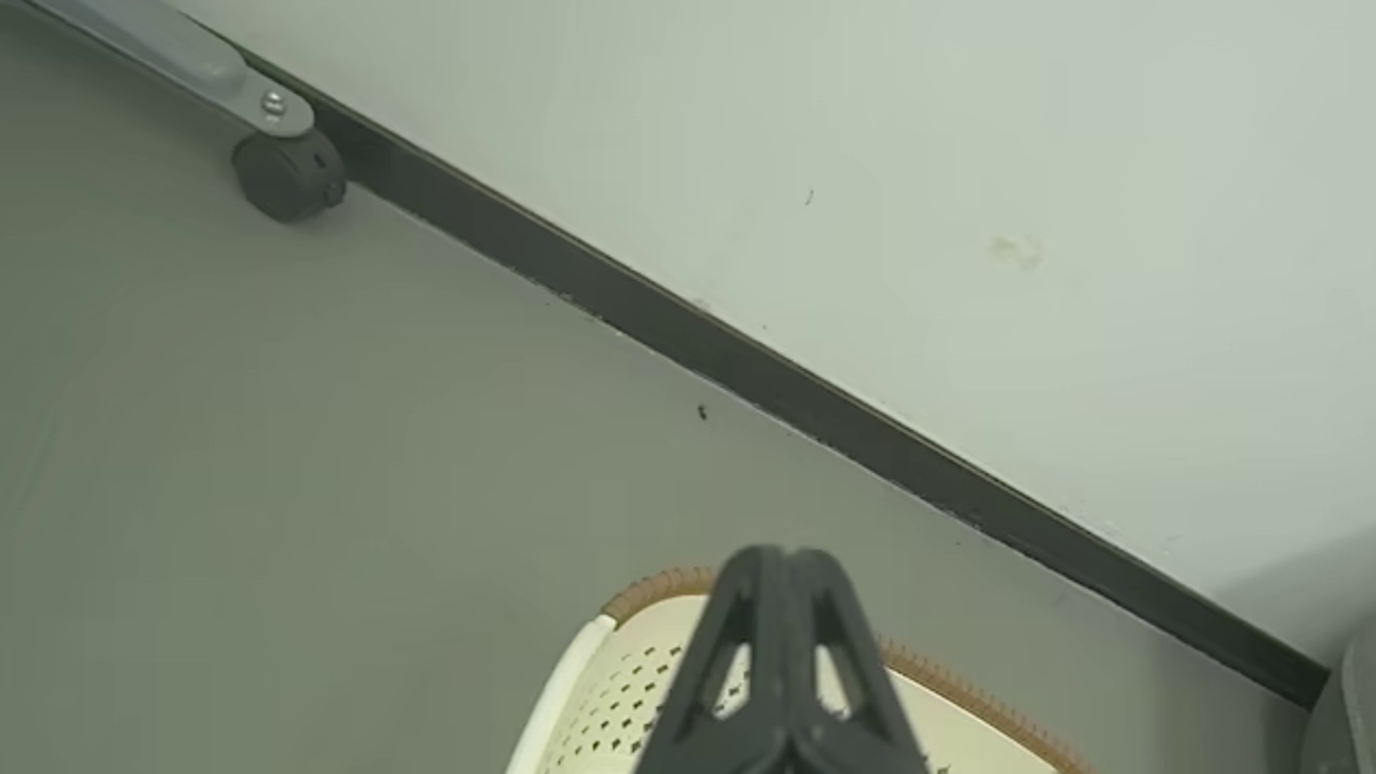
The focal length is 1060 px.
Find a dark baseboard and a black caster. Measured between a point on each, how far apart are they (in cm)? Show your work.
Dark baseboard: at (406, 177), depth ≈ 69.4 cm
Black caster: at (291, 166), depth ≈ 63.0 cm
Gap across the image ≈ 5.1 cm
Depth gap = 69.4 − 63.0 = 6.4 cm
Distance = √(gap across the image² + depth gap²) = √(5.1² + 6.4²) = 8.2 cm
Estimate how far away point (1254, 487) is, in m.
0.738
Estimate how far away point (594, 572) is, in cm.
62.1
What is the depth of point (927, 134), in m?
0.614
